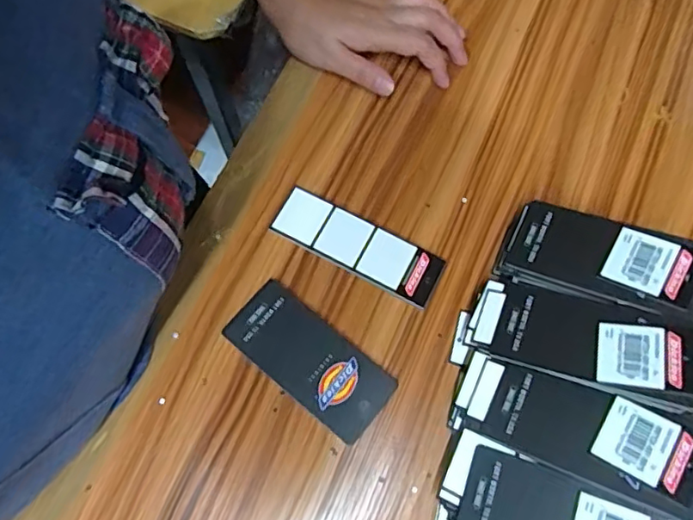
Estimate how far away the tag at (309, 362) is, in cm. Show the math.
Opposite edges: (244, 304), (375, 417)
Physical span ≈ 11.1 cm
Span in pixels = √((375 - 244)² + (417 - 304)²) = 173 px
Focal length ≈ 560 px
Distance from the camera = focal length · physical span / span in pixels = 560 · 11.1 / 173 = 35.9 cm
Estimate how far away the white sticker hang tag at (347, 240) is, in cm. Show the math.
Opposite edges: (281, 206), (435, 286)
Physical span ≈ 12.0 cm
Span in pixels = √((435 - 281)² + (286 - 206)²) = 174 px
Distance from the camera = focal length · physical span / span in pixels = 560 · 12.0 / 174 = 38.6 cm
